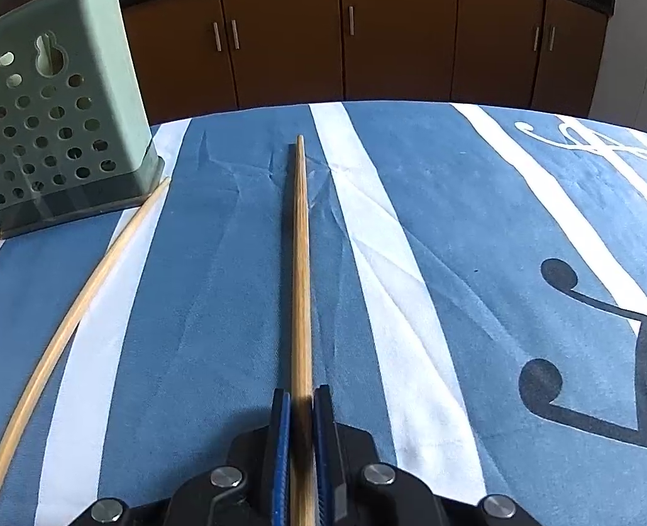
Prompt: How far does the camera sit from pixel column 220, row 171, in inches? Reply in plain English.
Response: Pixel column 220, row 171 has a depth from the camera of 10 in.

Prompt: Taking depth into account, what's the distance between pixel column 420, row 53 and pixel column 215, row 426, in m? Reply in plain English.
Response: As the crow flies, pixel column 420, row 53 to pixel column 215, row 426 is 1.43 m.

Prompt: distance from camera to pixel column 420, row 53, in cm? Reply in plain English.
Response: From the lens, pixel column 420, row 53 is about 123 cm away.

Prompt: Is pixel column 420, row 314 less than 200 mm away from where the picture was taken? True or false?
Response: true

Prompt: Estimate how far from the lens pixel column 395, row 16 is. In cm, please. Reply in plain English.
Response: Seen from the camera, pixel column 395, row 16 lies at a depth of 113 cm.

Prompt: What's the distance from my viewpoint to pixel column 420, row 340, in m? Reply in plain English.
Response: The camera sees pixel column 420, row 340 at a depth of 0.15 m.

